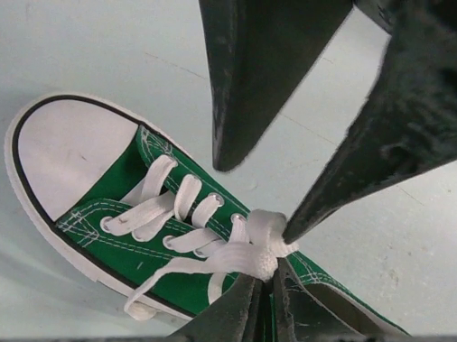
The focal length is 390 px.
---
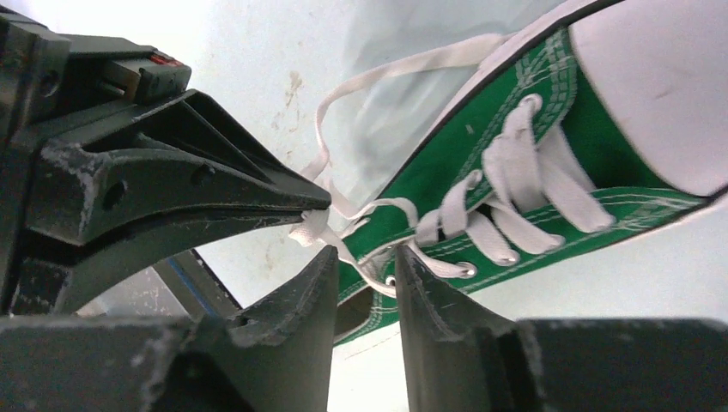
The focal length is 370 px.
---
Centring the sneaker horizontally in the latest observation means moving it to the left.
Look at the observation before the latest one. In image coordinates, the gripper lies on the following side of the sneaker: right.
